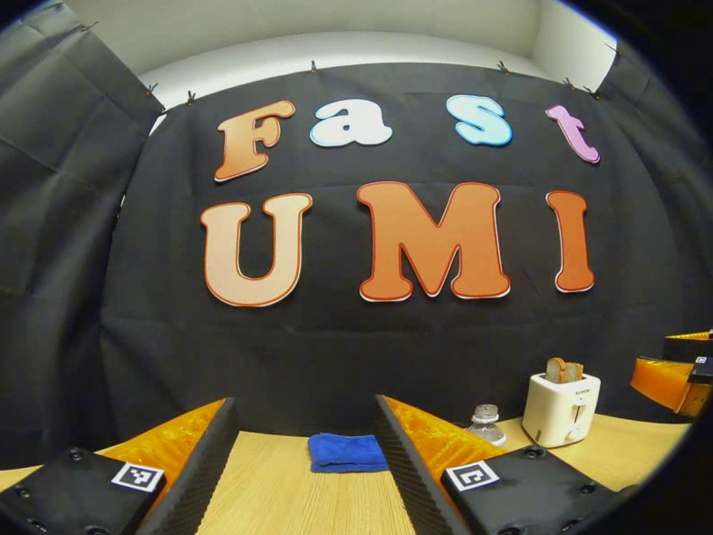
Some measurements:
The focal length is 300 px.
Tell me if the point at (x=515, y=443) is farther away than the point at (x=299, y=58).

no

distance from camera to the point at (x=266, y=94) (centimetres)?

85.3

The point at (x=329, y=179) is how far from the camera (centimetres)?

74.9

